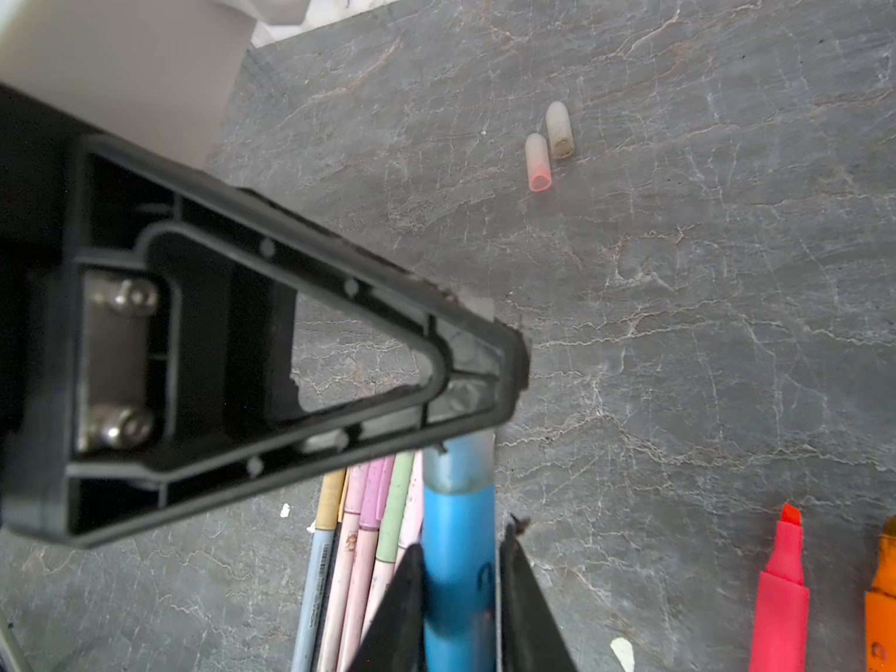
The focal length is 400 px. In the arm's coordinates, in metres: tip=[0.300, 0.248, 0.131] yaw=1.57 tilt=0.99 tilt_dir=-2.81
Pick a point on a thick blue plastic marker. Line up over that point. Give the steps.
Thick blue plastic marker: pixel (460, 514)
Where the gripper would land: (569, 560)
Offset right in the image ≈ 0.011 m (as if seen from straight overhead; perspective puts the point's pixel left of the landing spot)
Offset up in the image ≈ 0.010 m
Image right, in the arm's axes = (cos(yaw), sin(yaw)) = (cos(1.57), sin(1.57)) = (0.001, 1.000)
Image up, in the arm's axes = (-sin(yaw), cos(yaw)) = (-1.000, 0.001)
Move = offset right * image right + offset up * image up = 0.011 * (0.001, 1.000) + 0.010 * (-1.000, 0.001) = (-0.010, 0.011) m
Goal = tip + move = (0.300, 0.248) + (-0.010, 0.011) = (0.290, 0.259) m
Length of the move = sqrt((-0.010)^2 + 0.011^2) = 0.015 m
Lined up to begin with (within 0.02 m)? 0.015 < 0.02, so yes
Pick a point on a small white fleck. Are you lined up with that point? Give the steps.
Small white fleck: pixel (623, 657)
Where the gripper would land: (569, 560)
Offset right in the image ≈ 0.019 m
Offset up in the image ≈ -0.034 m
Image right, in the arm's axes = (cos(yaw), sin(yaw)) = (cos(1.57), sin(1.57)) = (0.001, 1.000)
Image up, in the arm's axes = (-sin(yaw), cos(yaw)) = (-1.000, 0.001)
Move = offset right * image right + offset up * image up = 0.019 * (0.001, 1.000) + (-0.034) * (-1.000, 0.001) = (0.034, 0.019) m
Goal = tip + move = (0.300, 0.248) + (0.034, 0.019) = (0.334, 0.267) m
Length of the move = sqrt(0.034^2 + 0.019^2) = 0.039 m
Lined up (within 0.02 m)? 0.039 >= 0.02, so no
